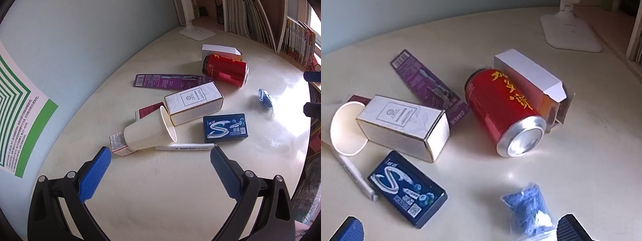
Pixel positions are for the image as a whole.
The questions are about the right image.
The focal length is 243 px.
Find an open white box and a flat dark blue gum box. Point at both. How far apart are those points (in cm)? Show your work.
Open white box: at (530, 75), depth ≈ 28.3 cm
Flat dark blue gum box: at (407, 189), depth ≈ 25.9 cm
Offset across the image ≈ 19.9 cm
Depth offset = 28.3 − 25.9 = 2.4 cm
Distance = √(offset across the image² + depth offset²) = √(19.9² + 2.4²) = 20.0 cm
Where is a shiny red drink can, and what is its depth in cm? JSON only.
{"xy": [506, 114], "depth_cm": 25.0}
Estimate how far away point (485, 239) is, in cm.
24.0
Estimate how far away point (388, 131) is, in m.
0.281
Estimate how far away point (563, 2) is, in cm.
42.0
